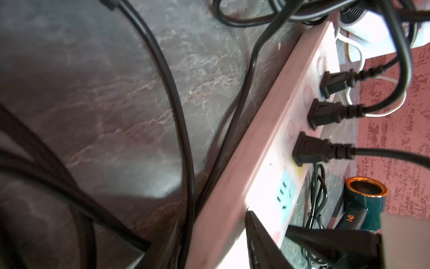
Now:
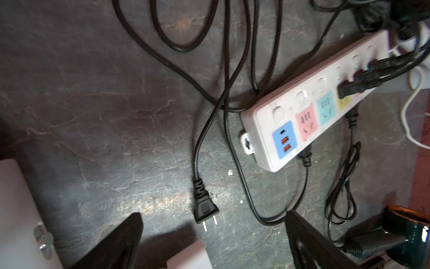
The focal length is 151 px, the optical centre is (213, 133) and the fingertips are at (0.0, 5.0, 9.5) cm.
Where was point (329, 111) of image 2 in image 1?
[289, 195]
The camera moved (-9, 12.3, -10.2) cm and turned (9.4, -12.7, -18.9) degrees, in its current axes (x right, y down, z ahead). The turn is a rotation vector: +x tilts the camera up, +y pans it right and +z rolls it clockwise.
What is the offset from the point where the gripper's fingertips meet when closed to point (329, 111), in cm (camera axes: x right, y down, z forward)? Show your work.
Same point in image 1: (289, 195)
Lens distortion: small
With the camera's turn undone = (289, 195) rotated by (-9.4, 12.7, 18.9) degrees = (311, 272)
Shift in y = 272 - 111 = 161 px
Pixels from centre = 272 - 133 = 139 px
Depth = (focal length * move down - pixels from centre * move ahead) / shift = (151 * 12.3 - 139 * (-10.2)) / 161 = (1857.3 - (-1417.8)) / 161 = 3275.1 / 161 = 20.3 cm
Right of the camera ≈ 15.6 cm
Down from the camera ≈ -2.8 cm
Offset = (right, down, depth) - fingertips = (15.6, -2.8, 20.3) - (0.0, 5.0, 9.5) = (15.6, -7.8, 10.8) cm
Would the fingertips close on that exact spot? no
